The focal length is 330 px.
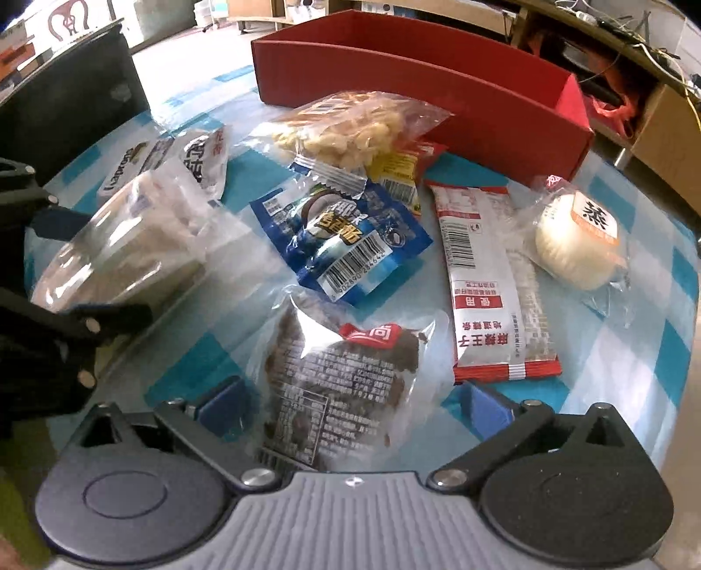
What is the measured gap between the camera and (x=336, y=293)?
165 millimetres

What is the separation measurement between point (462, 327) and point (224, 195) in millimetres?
175

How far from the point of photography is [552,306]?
167 mm

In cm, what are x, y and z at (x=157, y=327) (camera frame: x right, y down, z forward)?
(-11.2, 1.2, 16.3)

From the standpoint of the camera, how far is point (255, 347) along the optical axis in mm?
158

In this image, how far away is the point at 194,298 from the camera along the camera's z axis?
0.560 feet

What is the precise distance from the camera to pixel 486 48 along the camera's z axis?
0.259 m

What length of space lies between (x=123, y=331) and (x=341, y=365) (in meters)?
0.104

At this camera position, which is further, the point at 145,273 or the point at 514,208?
the point at 514,208

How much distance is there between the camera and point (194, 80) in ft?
1.057

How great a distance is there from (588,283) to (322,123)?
0.606 ft

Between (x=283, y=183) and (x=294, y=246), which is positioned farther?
(x=283, y=183)

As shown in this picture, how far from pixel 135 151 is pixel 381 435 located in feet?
0.949

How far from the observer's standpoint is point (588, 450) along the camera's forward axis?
2.16 inches

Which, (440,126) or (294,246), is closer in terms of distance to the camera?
(294,246)

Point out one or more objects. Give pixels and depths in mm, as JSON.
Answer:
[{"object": "dark brown snack packet", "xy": [342, 386], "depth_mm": 139}]

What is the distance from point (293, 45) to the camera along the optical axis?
0.197 m

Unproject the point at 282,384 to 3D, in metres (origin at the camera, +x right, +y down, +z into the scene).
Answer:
(-0.032, 0.035, 0.144)
